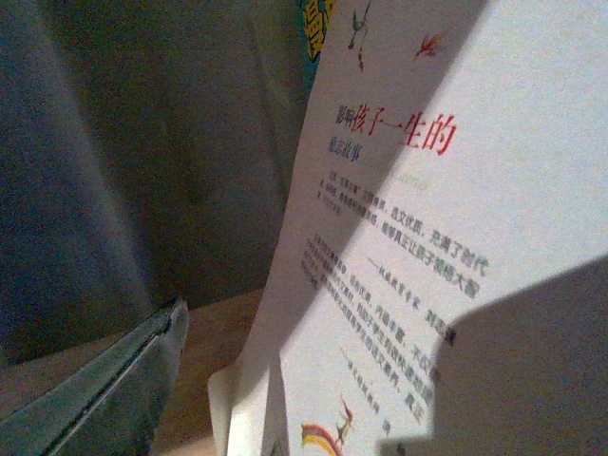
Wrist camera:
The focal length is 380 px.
The camera's distance to the surface at (74,401) comes out to 6 cm.
The distance of the surface at (245,108) from the surface at (447,242) is about 32 cm.
Measured from the camera, the surface at (440,176) is 7 cm away.
The surface at (360,291) and the surface at (433,406) differ in depth, and the closer of them is the surface at (433,406).
Between the surface at (245,108) and the surface at (447,242), the one that comes first in depth is the surface at (447,242).
distance from the surface at (360,291) to the surface at (440,176) is roughly 4 cm
